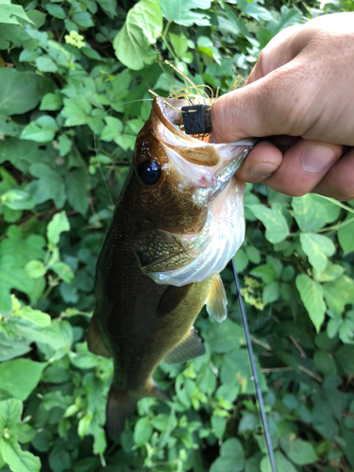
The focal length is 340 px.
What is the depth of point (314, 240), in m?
0.270
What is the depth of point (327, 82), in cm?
12.9
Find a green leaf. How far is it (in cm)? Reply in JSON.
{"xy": [311, 299], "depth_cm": 26.9}
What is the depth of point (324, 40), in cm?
12.8
